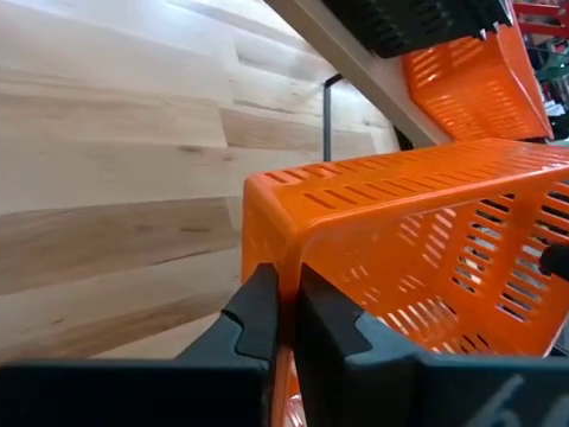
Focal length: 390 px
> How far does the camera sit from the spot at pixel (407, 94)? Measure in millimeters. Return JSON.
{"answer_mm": 268}
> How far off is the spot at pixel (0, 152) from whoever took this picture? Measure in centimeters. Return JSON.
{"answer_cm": 20.2}
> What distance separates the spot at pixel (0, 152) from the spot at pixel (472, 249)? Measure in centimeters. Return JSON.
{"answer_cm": 27.6}
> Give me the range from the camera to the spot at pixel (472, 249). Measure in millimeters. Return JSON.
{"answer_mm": 231}
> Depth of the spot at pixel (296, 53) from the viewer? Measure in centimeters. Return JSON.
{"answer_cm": 47.3}
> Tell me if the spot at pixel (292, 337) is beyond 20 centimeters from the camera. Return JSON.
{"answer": false}
